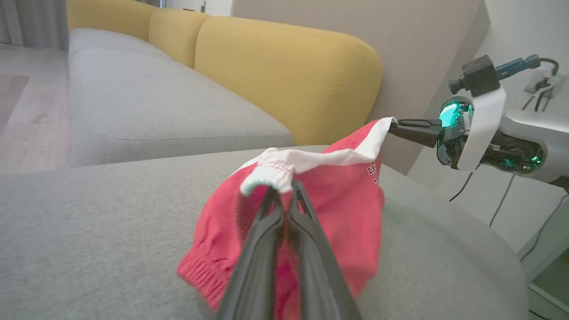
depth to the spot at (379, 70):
79 cm.
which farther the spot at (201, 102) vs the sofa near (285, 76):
The sofa near (285, 76).
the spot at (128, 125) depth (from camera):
45 cm.
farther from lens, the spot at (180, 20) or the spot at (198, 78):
The spot at (180, 20).
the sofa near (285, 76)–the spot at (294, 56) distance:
7 cm.
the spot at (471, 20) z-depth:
65 cm.
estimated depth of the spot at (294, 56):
78 cm.
